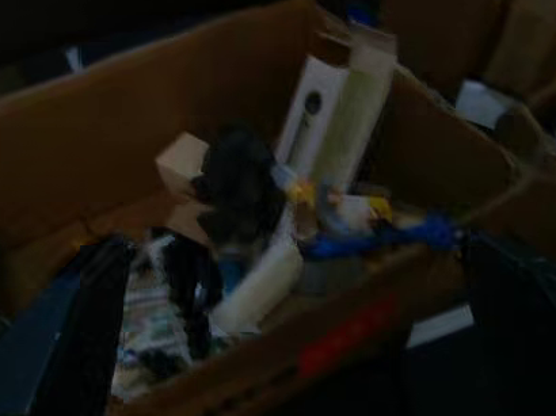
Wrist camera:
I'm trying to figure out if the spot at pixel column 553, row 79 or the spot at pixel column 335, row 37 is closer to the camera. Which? Closer: the spot at pixel column 335, row 37
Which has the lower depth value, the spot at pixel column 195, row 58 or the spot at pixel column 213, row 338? The spot at pixel column 213, row 338, I think.
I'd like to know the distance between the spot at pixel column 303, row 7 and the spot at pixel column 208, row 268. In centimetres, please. About 29.2 centimeters apart.
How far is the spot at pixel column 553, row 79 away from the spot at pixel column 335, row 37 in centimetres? About 70.3 centimeters.
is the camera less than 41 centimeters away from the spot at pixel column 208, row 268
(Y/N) N.
